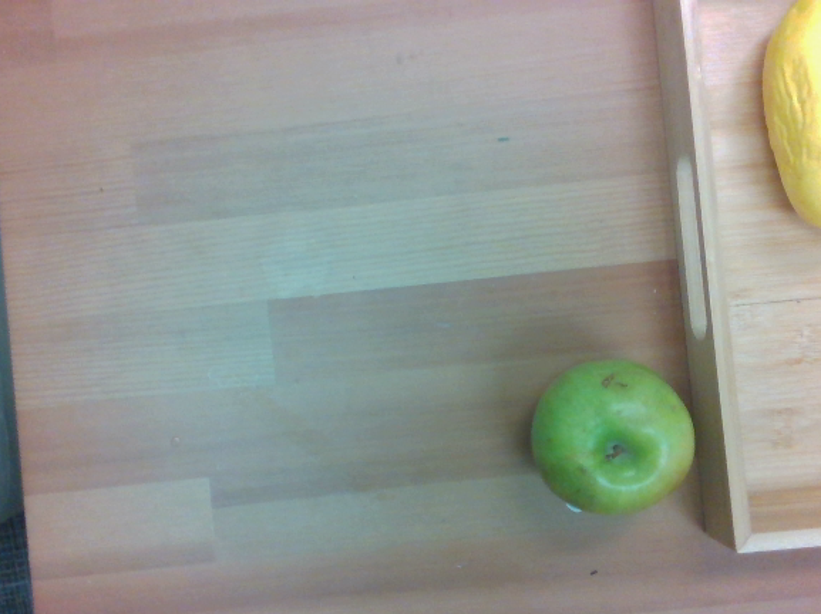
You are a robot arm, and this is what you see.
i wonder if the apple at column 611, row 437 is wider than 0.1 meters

No.

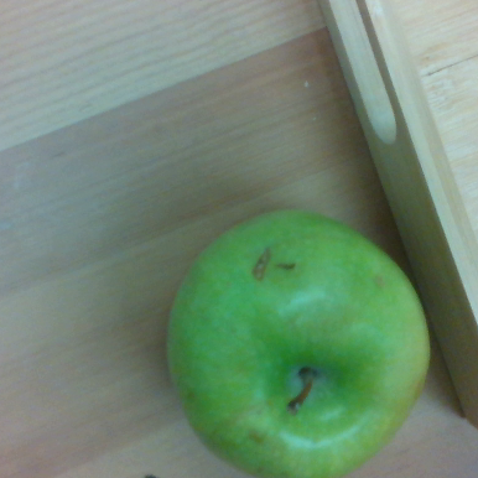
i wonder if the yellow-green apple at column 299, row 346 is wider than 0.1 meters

No.

